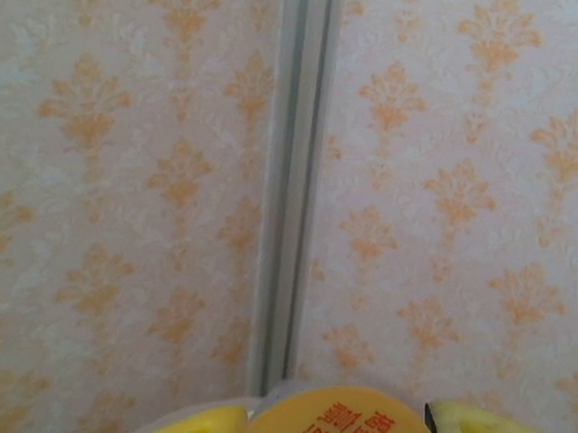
**Question:** The metal corner post near x=302, y=146 from the spot at x=21, y=120, distance (mm)?
**Answer:** They're about 227 millimetres apart.

**Question:** Which of these is closer to the viewer: the spot at x=38, y=3 or the metal corner post near x=302, y=146?
**Answer:** Pretty sure it's the spot at x=38, y=3.

**Question:** How far back from the lens is the spot at x=556, y=320 (mm)?
**Answer:** The depth is 399 millimetres.

**Question:** Report the depth value at the spot at x=408, y=366. (Unit: mm)
**Answer:** Somewhere near 495 millimetres.

**Question:** What distance separates the spot at x=489, y=426 from the camera (mm)?
**Answer:** I'd say 77 millimetres.

**Question:** Please tell me the depth of the spot at x=80, y=251 as seen from the camera. (Unit: mm)
**Answer:** It's about 361 millimetres away.

**Question:** Give me the depth of the spot at x=9, y=0. (Unit: mm)
**Answer:** 282 millimetres or so.

**Question:** Camera distance of the spot at x=21, y=120 (mm)?
**Answer:** Estimated at 305 millimetres.

